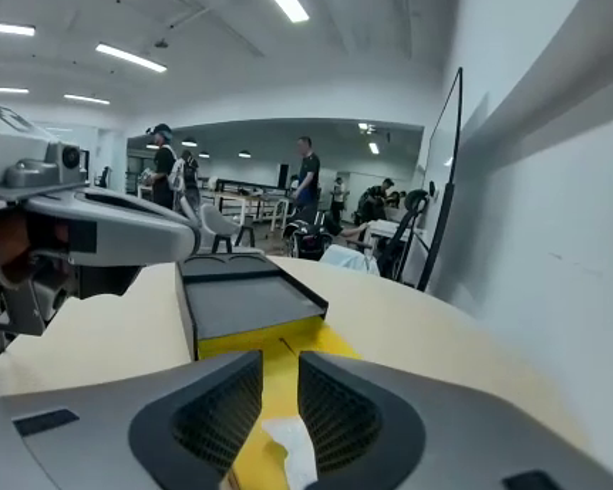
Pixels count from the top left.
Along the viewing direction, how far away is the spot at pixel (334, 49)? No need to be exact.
Depth: 249 cm.
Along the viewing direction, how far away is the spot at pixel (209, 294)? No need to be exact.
Depth: 32 cm.
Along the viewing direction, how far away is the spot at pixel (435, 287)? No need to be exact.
Depth: 166 cm.
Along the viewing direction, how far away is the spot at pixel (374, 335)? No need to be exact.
Depth: 42 cm.
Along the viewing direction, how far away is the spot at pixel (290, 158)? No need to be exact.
Depth: 415 cm.
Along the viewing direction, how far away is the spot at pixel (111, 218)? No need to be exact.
Depth: 9 cm.
